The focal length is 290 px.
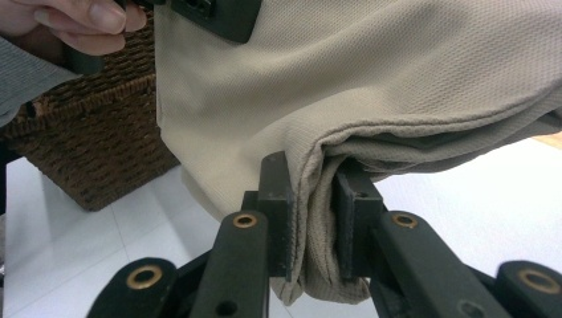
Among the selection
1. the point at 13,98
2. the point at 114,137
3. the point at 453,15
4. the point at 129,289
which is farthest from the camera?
the point at 114,137

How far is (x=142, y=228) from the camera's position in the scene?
11.49 inches

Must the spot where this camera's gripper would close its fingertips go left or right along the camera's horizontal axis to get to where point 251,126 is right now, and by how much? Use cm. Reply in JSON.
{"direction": "left", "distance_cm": 2.0}

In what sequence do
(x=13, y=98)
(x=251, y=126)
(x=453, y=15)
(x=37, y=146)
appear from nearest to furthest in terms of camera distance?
1. (x=453, y=15)
2. (x=251, y=126)
3. (x=13, y=98)
4. (x=37, y=146)

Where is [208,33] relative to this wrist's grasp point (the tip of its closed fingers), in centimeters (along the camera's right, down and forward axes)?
(-4.3, -6.6, 2.5)

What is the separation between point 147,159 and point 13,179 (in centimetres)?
20.4

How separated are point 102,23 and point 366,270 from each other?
16.6 centimetres

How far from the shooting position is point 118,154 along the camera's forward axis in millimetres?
299

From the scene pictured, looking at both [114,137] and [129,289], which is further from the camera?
[114,137]

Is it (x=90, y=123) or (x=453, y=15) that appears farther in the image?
(x=90, y=123)

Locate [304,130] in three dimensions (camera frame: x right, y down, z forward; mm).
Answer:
(7, -8, 87)

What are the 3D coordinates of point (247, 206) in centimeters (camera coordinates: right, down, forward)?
(-0.9, 1.3, 8.1)

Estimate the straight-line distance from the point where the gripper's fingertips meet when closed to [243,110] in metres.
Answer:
0.036

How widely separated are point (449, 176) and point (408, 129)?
10.02 inches

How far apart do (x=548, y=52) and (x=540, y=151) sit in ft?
0.991

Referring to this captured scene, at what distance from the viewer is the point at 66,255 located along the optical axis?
11.08 inches

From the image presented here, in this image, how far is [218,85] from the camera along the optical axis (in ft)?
0.419

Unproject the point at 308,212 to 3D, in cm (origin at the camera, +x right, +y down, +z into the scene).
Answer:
(0.8, 1.5, 8.2)

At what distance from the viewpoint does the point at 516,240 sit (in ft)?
0.759

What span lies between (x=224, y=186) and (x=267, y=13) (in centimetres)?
7.1

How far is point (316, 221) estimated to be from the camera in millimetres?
81

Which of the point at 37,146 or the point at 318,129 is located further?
the point at 37,146

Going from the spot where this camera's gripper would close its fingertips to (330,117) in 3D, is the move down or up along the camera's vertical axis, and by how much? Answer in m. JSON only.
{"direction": "up", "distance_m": 0.019}

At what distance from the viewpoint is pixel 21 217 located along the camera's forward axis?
32.2cm

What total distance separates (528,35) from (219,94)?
0.104 metres

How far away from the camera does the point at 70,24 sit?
0.548 feet

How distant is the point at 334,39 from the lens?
9.4 centimetres
